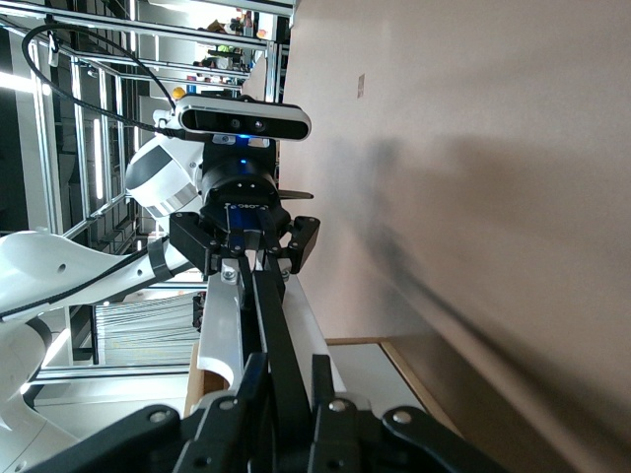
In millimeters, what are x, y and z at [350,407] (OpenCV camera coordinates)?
(10, 53, 118)

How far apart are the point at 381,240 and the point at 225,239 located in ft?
0.710

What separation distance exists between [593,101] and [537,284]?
0.107m

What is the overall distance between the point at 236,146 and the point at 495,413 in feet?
0.984

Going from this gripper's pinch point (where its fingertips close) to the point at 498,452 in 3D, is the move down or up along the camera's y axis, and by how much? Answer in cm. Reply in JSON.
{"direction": "down", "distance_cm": 8.8}

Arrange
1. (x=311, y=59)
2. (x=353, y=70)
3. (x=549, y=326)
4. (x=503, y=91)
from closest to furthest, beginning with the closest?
(x=549, y=326)
(x=503, y=91)
(x=353, y=70)
(x=311, y=59)

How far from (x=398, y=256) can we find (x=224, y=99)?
9.25 inches

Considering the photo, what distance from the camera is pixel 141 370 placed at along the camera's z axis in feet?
4.574

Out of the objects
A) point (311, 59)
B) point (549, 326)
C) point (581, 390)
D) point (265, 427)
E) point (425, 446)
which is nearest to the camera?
point (425, 446)

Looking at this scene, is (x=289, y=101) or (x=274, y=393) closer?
(x=274, y=393)

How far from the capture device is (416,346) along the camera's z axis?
0.372m

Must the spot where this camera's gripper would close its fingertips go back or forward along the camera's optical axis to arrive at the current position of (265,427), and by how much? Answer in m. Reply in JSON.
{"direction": "back", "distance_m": 0.026}

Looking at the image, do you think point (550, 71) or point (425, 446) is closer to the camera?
point (425, 446)

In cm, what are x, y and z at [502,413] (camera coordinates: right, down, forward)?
(12.6, 12.0, 25.8)

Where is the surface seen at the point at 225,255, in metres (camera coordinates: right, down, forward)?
(-0.068, 0.013, 0.280)

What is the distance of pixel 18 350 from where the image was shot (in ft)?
1.566

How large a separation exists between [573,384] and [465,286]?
0.345 feet

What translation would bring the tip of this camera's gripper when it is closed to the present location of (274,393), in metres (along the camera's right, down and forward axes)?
(-0.006, -0.001, -0.019)

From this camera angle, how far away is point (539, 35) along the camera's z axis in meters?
0.235

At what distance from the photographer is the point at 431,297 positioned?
34.8 centimetres

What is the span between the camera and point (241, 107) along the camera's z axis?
1.079ft

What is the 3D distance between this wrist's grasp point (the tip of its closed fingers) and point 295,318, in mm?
78

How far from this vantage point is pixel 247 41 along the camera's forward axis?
172.9 cm

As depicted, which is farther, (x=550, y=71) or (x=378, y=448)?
(x=550, y=71)

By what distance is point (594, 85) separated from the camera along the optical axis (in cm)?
20.0

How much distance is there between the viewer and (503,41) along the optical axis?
266 millimetres

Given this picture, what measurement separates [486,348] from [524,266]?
7.0 cm
